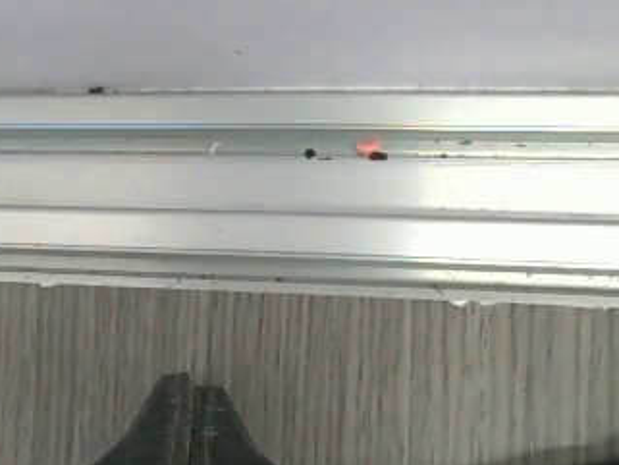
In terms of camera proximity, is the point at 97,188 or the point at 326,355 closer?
the point at 326,355

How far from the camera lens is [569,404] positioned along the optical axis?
0.15m

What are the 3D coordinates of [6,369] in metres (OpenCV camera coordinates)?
(-0.065, 0.029, 0.153)

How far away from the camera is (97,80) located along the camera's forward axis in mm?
209

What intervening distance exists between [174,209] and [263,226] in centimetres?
4.7

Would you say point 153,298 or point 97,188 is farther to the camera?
point 97,188

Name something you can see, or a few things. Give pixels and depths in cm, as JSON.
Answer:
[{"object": "metal rail", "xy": [203, 176], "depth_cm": 21.3}]

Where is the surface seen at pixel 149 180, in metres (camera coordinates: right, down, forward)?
(-0.045, -0.015, 0.213)

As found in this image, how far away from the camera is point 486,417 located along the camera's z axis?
0.483 ft

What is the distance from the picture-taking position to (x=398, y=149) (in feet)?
0.71

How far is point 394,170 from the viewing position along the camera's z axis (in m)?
0.21

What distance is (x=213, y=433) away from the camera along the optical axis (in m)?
0.11

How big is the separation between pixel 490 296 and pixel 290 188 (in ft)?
0.24

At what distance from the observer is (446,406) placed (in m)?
0.15

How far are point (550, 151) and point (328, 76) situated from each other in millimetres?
61

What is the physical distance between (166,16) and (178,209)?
57mm

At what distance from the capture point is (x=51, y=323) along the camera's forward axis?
0.508ft

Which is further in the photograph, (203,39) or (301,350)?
(203,39)
